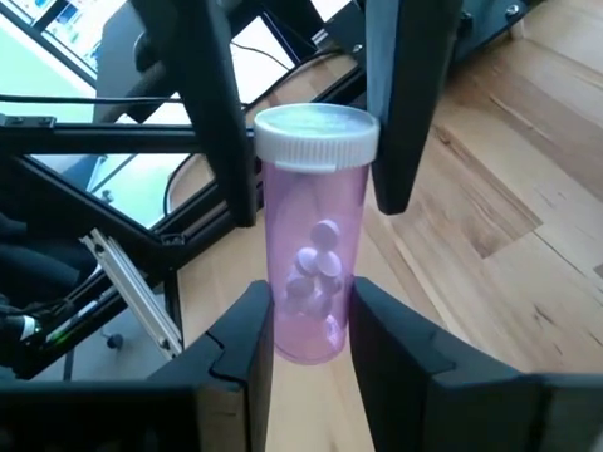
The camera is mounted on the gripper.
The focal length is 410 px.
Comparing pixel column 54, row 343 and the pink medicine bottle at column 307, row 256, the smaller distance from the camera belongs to the pink medicine bottle at column 307, row 256.
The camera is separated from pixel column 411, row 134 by 8.9 centimeters.
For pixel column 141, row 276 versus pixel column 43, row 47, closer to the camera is pixel column 141, row 276.
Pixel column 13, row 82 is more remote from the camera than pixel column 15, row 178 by 221.6 centimeters.
